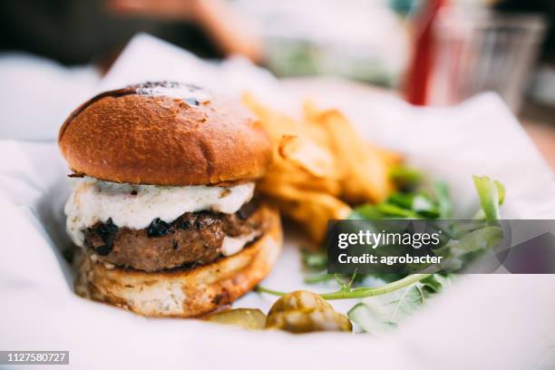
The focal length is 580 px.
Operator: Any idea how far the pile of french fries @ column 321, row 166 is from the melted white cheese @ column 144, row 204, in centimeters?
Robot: Approx. 10.5cm
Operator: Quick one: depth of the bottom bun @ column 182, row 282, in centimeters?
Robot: Approx. 27.2cm
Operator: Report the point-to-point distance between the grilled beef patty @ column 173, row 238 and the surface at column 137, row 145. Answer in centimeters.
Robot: Approx. 4.7cm
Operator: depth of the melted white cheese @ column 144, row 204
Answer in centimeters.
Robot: Approx. 26.6cm
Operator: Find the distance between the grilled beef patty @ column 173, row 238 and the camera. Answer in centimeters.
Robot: Approx. 26.9cm
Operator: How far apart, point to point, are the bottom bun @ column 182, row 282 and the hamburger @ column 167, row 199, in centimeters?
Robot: Approx. 4.0cm
